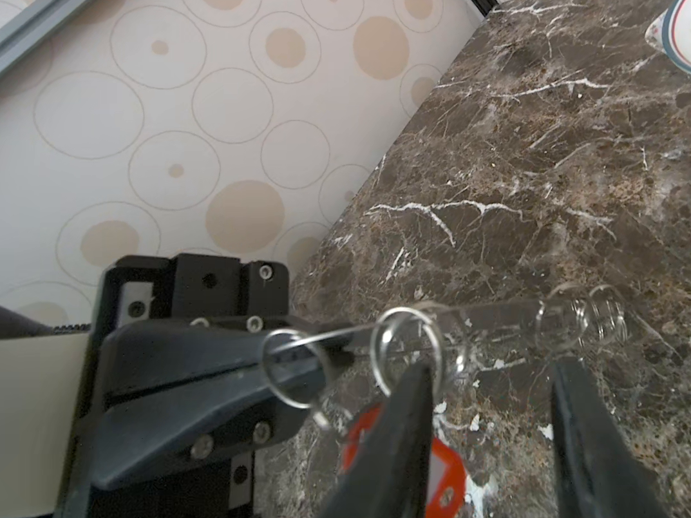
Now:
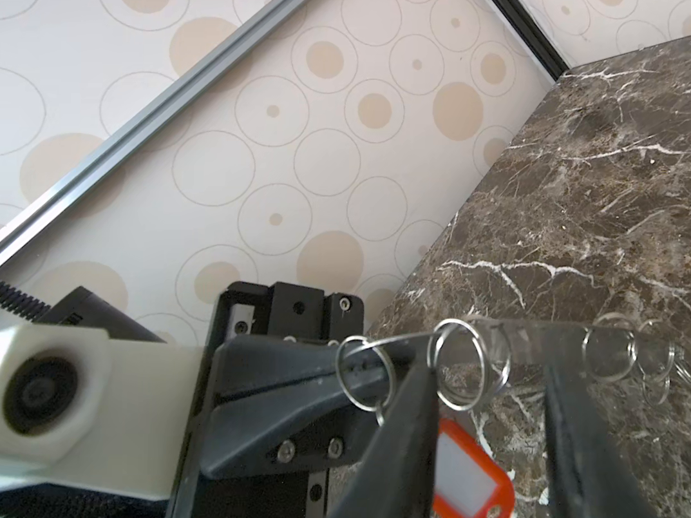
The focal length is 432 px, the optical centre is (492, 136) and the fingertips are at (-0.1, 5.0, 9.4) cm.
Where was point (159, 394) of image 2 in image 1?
[29, 397]
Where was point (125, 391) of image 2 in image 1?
out of view
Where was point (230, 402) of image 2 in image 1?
[127, 402]
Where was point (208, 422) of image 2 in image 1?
[100, 426]
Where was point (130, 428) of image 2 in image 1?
out of view
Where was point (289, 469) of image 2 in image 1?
[207, 462]
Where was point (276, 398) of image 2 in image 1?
[186, 395]
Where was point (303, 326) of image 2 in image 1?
[216, 300]
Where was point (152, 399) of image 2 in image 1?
[19, 404]
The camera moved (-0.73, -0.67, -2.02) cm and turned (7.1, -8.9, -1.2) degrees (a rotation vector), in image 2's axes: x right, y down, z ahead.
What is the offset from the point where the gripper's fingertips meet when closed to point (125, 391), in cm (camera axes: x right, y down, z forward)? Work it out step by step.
Same point in image 1: out of view, so can't triangulate
Depth by eye ≈ 15.7 cm
Right of the camera ≈ -13.4 cm
Down from the camera ≈ 8.7 cm
Offset = (right, down, depth) − fingertips = (-13.4, 8.7, 15.7) − (-0.1, 5.0, 9.4) = (-13.3, 3.7, 6.3) cm
If I closed now, would that point be between the fingertips? no
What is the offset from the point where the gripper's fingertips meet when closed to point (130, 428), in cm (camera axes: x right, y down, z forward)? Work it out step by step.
Same point in image 1: out of view, so can't triangulate
Depth by eye ≈ 15.6 cm
Right of the camera ≈ -13.1 cm
Down from the camera ≈ 9.9 cm
Offset = (right, down, depth) − fingertips = (-13.1, 9.9, 15.6) − (-0.1, 5.0, 9.4) = (-13.0, 4.9, 6.2) cm
If I closed now, would that point be between the fingertips? no
